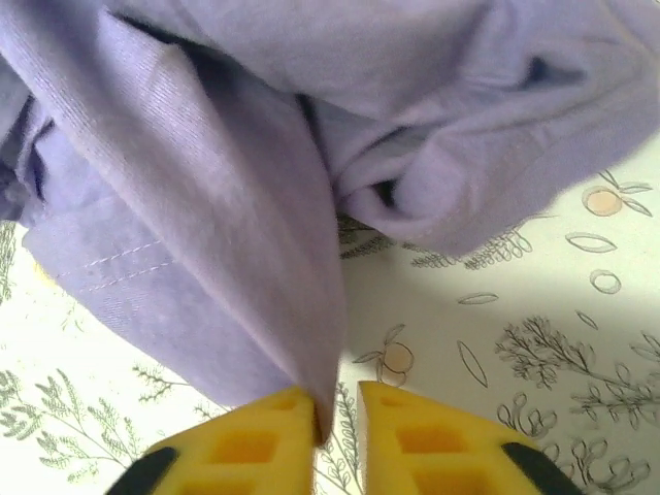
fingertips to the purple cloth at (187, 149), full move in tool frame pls 3.0 cm to the left, 5.6 cm up, 1.2 cm forward.
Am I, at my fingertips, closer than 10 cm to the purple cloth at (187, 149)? Yes.
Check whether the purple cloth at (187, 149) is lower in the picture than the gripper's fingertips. No.
